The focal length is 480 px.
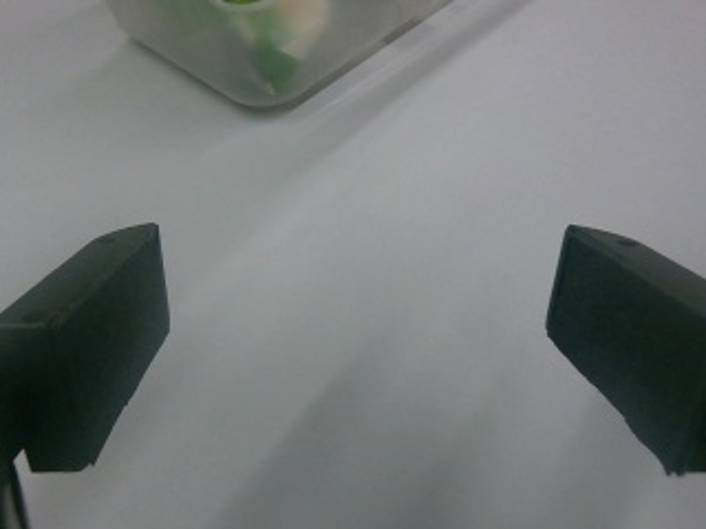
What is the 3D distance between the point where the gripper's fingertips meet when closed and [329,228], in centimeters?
6.3

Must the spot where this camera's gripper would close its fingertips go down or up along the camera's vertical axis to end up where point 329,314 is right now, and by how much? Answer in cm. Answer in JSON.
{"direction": "down", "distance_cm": 2.0}

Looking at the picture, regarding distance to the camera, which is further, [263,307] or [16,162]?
[16,162]

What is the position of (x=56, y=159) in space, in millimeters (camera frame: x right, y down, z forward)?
(-130, -46, 202)

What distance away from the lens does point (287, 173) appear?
18.7 centimetres

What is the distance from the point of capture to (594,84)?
0.685ft

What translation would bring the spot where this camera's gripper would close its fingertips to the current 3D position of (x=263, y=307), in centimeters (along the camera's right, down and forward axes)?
(-2.7, 1.8, 4.4)

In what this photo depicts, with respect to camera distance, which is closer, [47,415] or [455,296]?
[47,415]

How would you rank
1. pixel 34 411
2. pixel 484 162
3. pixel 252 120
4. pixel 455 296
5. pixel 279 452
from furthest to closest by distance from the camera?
1. pixel 252 120
2. pixel 484 162
3. pixel 455 296
4. pixel 279 452
5. pixel 34 411

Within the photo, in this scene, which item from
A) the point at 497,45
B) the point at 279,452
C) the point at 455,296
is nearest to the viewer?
the point at 279,452

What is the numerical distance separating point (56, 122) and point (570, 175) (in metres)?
0.225

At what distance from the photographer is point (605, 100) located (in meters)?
0.203

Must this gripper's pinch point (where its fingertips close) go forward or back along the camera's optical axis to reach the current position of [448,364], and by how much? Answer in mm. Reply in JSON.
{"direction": "forward", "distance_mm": 30}

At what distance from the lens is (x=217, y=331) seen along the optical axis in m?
0.148

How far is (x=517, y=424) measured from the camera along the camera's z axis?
127mm

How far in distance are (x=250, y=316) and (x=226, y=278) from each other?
0.018 meters

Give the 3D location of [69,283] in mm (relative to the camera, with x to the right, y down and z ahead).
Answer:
(-46, 3, 75)

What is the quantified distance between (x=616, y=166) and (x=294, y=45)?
0.130 m

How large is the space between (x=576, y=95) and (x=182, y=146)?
6.61 inches

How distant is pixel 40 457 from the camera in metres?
0.068

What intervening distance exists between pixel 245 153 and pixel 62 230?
0.252ft

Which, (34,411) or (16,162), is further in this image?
(16,162)

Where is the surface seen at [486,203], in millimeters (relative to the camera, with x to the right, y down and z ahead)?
(47, -22, 173)

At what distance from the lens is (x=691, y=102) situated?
0.198 meters

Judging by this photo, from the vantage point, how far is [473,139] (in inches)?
7.58

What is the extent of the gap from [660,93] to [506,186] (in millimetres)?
86

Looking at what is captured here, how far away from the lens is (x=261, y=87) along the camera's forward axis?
0.195 metres
